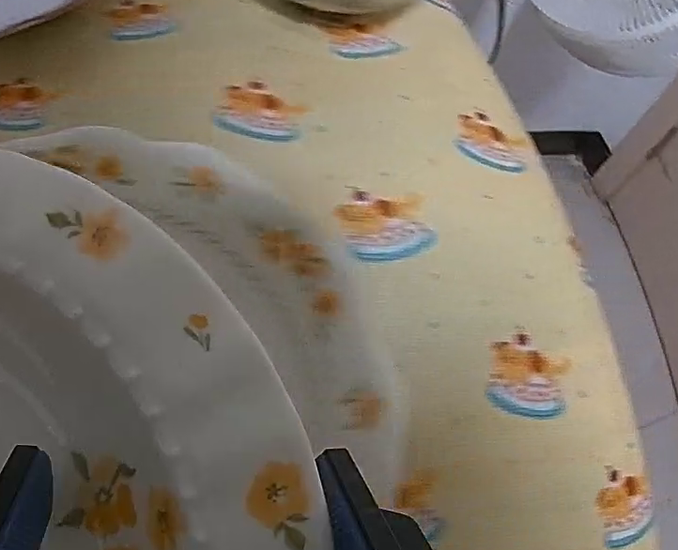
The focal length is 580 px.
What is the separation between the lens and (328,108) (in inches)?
10.53

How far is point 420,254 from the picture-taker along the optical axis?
0.24m

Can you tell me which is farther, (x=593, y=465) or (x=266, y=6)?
(x=266, y=6)

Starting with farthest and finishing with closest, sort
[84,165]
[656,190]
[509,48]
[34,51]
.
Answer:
[656,190]
[509,48]
[34,51]
[84,165]

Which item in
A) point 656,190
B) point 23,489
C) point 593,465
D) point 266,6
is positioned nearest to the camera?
point 23,489

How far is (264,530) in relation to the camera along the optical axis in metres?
0.10

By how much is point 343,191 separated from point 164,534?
6.92 inches

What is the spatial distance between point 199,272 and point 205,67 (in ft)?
0.61

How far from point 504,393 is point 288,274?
0.10 metres

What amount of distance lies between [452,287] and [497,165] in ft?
0.25

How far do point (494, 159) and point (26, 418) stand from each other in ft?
0.78

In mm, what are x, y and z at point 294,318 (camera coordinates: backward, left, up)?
(-192, 15, -15)

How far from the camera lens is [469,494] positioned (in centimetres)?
20.8

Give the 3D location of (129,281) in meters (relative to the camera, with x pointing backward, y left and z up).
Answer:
(-0.106, 0.040, -0.001)

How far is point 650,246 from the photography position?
45.83 inches

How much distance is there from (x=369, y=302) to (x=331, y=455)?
0.399 ft

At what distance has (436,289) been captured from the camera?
9.41 inches

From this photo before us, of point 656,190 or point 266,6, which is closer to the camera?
point 266,6

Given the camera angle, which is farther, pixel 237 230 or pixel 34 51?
pixel 34 51

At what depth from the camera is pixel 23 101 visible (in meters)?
0.23

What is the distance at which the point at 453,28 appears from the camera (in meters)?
0.32

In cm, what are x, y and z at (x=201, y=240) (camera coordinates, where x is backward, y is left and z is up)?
(-19.7, 4.8, 1.2)

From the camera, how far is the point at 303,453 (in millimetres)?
101
